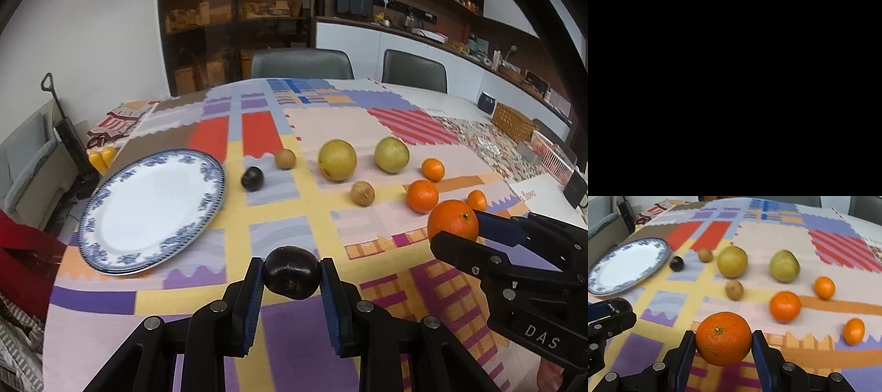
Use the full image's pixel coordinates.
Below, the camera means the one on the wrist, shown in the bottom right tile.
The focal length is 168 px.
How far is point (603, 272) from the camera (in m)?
0.328
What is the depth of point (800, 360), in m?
0.164
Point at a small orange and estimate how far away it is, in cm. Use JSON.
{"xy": [824, 288], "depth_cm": 21.0}
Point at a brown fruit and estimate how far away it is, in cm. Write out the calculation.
Location: (734, 289)
Edges: (734, 279), (734, 300)
Span in the image = 300 - 279 = 21 px
Actual span ~ 2.9 cm
Depth = focal length * actual span / span in the image = 168 * 2.9 / 21 = 23.2 cm
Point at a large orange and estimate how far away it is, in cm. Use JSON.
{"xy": [723, 338], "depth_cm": 10.3}
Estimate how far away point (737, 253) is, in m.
0.250
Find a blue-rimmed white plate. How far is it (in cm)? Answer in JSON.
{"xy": [612, 282], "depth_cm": 29.4}
